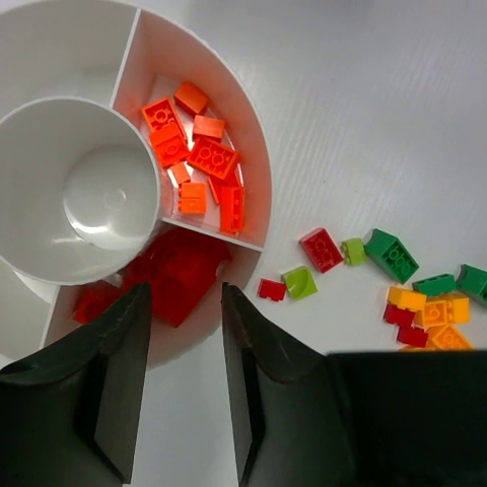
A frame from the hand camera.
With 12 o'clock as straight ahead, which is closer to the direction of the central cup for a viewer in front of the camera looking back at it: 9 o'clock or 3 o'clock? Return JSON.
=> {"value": "3 o'clock"}
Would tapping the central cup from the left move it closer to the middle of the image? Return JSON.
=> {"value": "yes"}
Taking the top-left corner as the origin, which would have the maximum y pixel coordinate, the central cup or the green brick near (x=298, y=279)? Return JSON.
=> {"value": "the green brick"}
